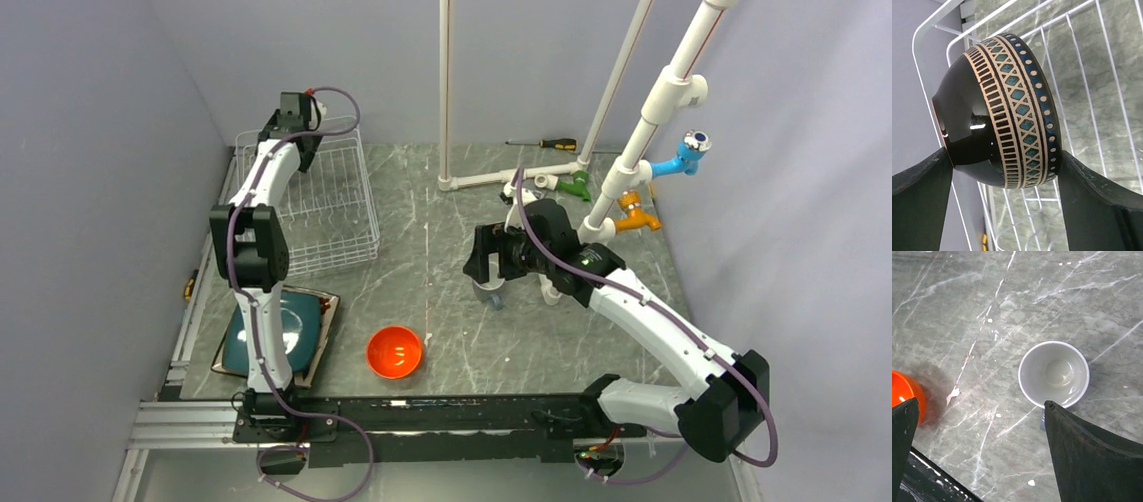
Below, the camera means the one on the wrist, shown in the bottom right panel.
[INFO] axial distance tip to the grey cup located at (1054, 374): 11.4 centimeters
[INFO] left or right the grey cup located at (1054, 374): right
